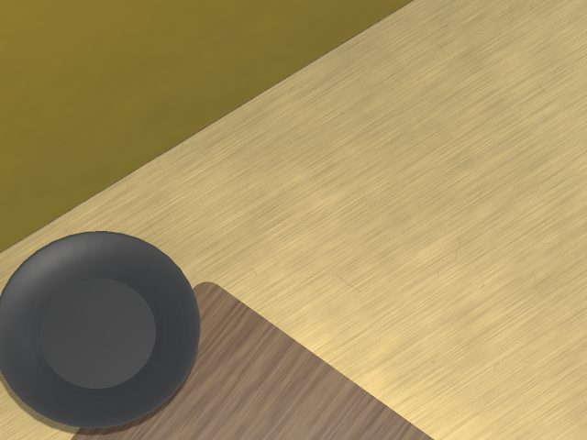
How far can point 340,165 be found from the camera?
1655mm

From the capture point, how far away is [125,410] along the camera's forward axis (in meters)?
1.566

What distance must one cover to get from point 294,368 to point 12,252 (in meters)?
0.242

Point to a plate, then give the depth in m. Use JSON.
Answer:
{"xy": [97, 329], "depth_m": 1.599}

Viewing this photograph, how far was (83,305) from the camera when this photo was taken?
5.270 feet

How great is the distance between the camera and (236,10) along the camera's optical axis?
2.040m

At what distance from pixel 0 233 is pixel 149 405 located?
628 mm

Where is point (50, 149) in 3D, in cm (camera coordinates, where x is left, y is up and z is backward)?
(24.1, 7.0, -205.0)

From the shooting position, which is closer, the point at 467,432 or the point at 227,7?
the point at 467,432

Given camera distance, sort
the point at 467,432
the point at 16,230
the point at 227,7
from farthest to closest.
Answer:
the point at 16,230 → the point at 227,7 → the point at 467,432

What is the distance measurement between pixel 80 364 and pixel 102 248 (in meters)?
0.093

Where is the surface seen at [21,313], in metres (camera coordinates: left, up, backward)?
(0.210, -0.072, -1.596)

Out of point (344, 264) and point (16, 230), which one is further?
point (16, 230)

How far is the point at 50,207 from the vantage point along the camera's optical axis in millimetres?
2173

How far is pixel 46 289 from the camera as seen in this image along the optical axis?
1.606 m

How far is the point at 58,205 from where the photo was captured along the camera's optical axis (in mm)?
2181

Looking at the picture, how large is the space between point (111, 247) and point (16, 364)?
0.118 m

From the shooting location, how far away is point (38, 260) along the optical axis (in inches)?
63.27
